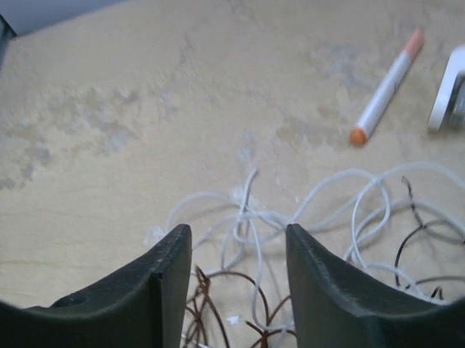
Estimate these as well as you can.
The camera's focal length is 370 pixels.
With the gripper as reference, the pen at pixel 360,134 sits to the right.
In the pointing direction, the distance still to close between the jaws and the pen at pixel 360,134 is 11.6 cm.
